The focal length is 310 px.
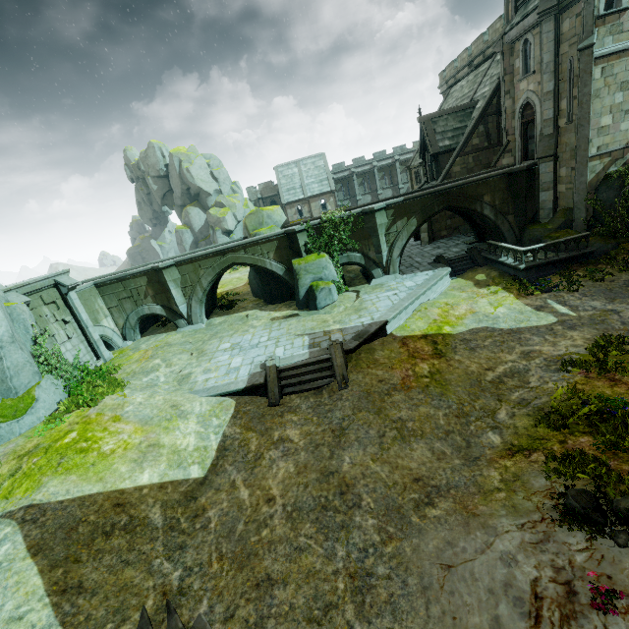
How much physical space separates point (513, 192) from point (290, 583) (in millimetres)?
23021

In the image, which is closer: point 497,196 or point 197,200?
point 497,196

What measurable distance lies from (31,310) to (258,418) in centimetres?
1402

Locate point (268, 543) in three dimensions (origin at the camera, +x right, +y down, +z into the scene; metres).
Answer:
(-1.15, 5.77, 7.91)

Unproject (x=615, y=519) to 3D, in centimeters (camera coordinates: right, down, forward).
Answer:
(562, 382, 586)

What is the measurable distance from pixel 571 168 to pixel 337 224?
14083 millimetres

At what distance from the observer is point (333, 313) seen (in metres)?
18.5

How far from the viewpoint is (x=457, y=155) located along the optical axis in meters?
26.2

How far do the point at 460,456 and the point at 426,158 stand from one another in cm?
2776

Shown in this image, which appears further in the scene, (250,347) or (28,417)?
(250,347)

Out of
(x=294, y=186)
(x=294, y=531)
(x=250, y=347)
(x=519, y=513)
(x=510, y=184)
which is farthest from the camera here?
(x=294, y=186)

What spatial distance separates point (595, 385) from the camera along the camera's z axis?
32.3 ft

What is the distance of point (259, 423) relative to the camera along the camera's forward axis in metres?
11.9

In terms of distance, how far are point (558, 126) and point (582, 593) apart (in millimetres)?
22905

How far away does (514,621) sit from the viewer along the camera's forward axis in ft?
17.2

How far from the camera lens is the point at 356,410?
1150cm

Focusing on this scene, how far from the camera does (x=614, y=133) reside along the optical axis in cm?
1680

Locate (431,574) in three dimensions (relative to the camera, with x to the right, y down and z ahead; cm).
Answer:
(246, 544, 658)

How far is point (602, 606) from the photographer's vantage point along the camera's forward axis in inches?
187

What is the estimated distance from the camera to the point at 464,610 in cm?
576

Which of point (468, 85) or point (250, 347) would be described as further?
point (468, 85)

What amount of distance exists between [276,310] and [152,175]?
45275 millimetres

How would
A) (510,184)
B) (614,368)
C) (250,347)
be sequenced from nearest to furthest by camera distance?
1. (614,368)
2. (250,347)
3. (510,184)
